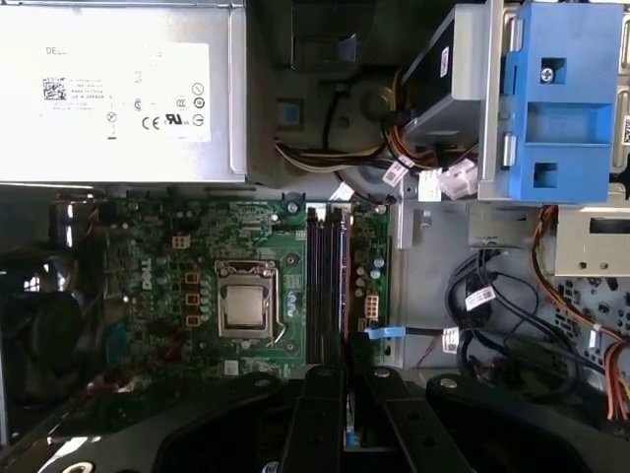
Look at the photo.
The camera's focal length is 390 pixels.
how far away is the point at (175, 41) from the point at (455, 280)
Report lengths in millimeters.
In the real scene, the point at (455, 280) and the point at (175, 41) are separated by 275 millimeters, point to point.

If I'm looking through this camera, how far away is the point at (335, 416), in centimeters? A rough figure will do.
Looking through the camera, the point at (335, 416) is about 9 centimeters away.

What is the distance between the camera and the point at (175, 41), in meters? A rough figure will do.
The point at (175, 41) lies at roughly 0.17 meters from the camera.

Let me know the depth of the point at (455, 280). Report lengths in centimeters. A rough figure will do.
The point at (455, 280) has a depth from the camera of 34 centimeters.

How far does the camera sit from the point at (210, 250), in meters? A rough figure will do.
From where the picture was taken, the point at (210, 250) is about 0.32 meters away.

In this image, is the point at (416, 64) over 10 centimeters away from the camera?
Yes

